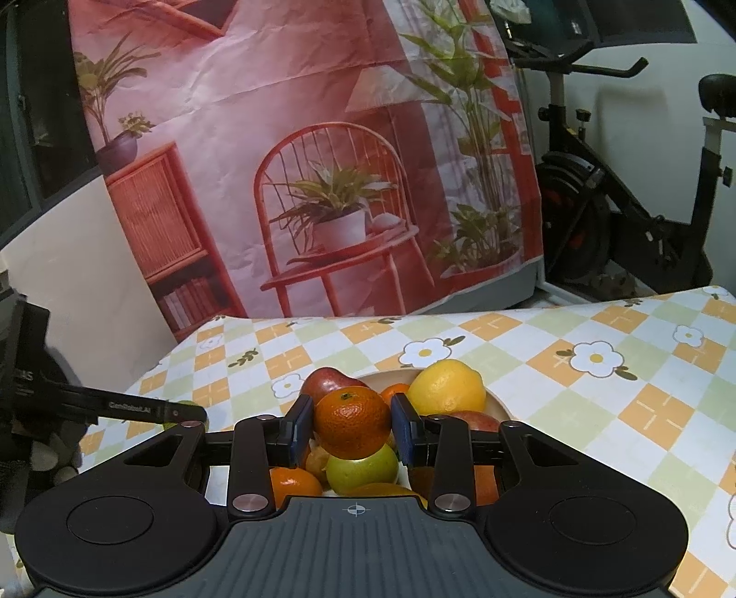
<question>Estimate depth: the printed backdrop seen at (x=321, y=161). I need it in centimetres. Tell me briefly.</question>
<answer>The depth is 78.9 centimetres.</answer>
<question>How much extra depth does the fruit bowl seen at (x=498, y=405) have over the orange mandarin seen at (x=351, y=428) in centimetres? Tell me briefly.</question>
<answer>Around 10.1 centimetres, I think.</answer>
<question>How far is the printed backdrop seen at (x=321, y=161) away from the fruit bowl seen at (x=498, y=405) in centimetres? Tell me briefly.</question>
<answer>Just about 74.9 centimetres.</answer>
<question>Estimate the distance between the camera and the spot at (x=603, y=176). I need it in centimetres. Tell me briefly.</question>
<answer>Roughly 80.2 centimetres from the viewpoint.</answer>
<question>Estimate depth: the spot at (x=347, y=351). I need it in centimetres. Tell me briefly.</question>
<answer>About 40.8 centimetres from the camera.</answer>
<question>Work out how far the spot at (x=584, y=279) is from the camera's viewpoint. I need it in centimetres. Tell me briefly.</question>
<answer>About 105.7 centimetres from the camera.</answer>
<question>Which is more close to camera, the spot at (x=458, y=421) or the spot at (x=271, y=36)? Tell me briefly.</question>
<answer>I'd say the spot at (x=458, y=421).</answer>
